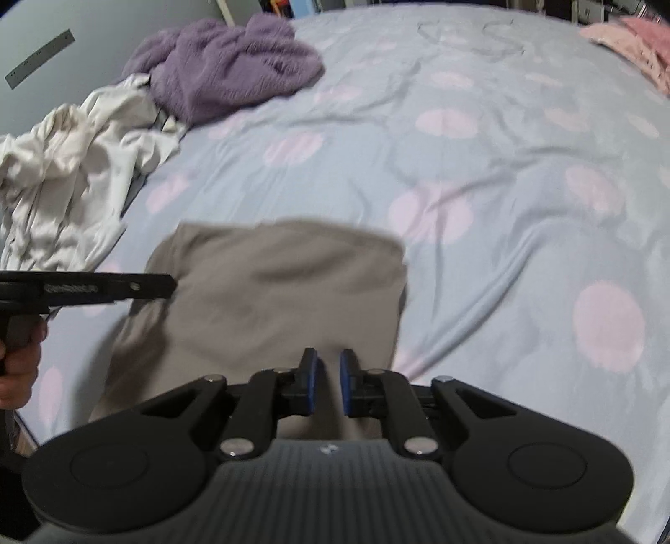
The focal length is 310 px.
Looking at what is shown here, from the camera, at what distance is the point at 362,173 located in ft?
0.95

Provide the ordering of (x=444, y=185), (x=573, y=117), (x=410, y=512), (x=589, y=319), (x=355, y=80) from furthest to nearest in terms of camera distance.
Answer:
(x=355, y=80), (x=573, y=117), (x=444, y=185), (x=589, y=319), (x=410, y=512)

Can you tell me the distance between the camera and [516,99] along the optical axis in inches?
12.97

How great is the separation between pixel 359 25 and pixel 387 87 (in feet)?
2.06

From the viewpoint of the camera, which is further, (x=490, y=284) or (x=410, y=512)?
(x=490, y=284)

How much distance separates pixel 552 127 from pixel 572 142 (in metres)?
0.04

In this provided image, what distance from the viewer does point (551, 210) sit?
21.7cm

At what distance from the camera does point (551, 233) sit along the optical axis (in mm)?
205

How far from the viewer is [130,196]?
387mm

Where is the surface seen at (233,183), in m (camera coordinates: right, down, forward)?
(-0.107, -0.111, 0.329)

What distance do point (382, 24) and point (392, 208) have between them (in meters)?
0.87

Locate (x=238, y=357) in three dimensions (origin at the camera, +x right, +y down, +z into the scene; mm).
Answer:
(-53, 44, 175)

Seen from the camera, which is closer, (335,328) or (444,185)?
(335,328)

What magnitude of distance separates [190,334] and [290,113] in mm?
344

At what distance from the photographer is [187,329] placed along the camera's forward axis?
0.19 m

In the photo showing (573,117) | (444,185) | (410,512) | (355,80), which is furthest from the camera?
(355,80)

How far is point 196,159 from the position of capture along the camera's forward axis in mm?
400

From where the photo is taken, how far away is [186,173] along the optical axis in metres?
0.38

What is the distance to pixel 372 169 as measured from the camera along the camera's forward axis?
289 mm

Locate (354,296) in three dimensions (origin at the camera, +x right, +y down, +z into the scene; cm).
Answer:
(1.4, 0.8, 18.1)

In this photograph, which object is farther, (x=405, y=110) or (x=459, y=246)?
(x=405, y=110)

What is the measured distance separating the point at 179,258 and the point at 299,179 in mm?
149

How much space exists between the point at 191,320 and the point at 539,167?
0.34m
